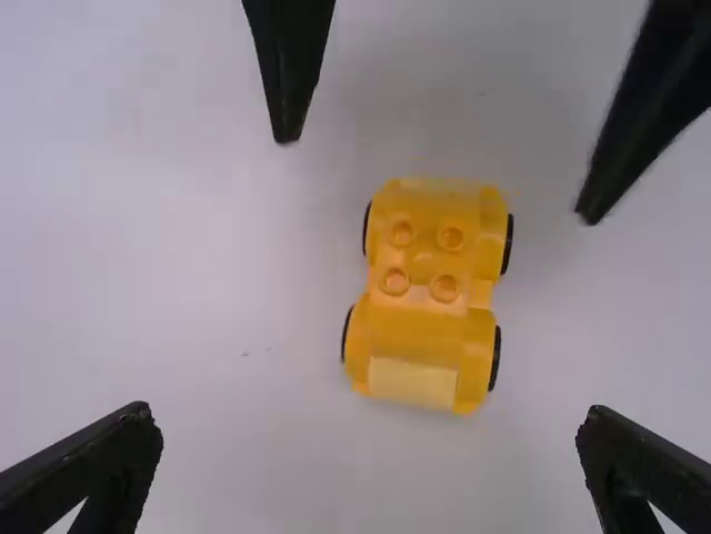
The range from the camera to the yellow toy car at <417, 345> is 6.0 in.
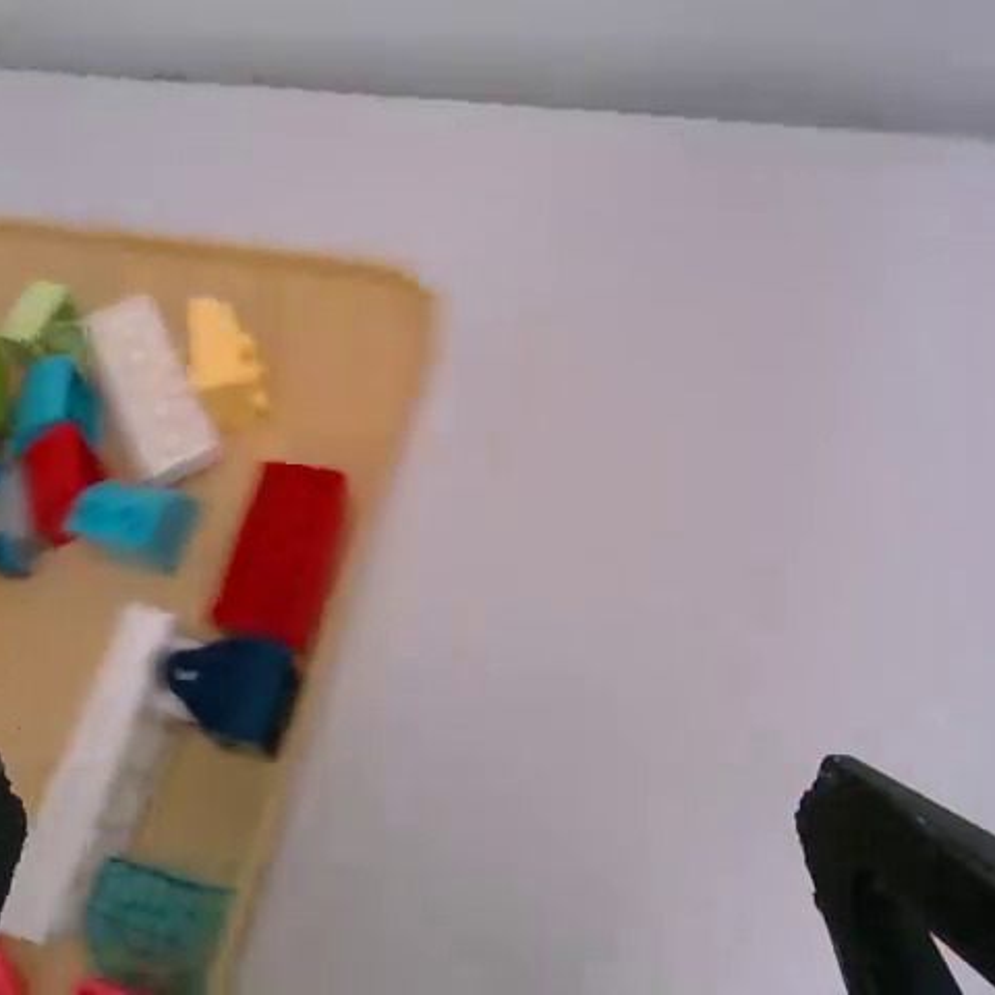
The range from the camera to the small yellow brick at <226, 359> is 12.3 in.
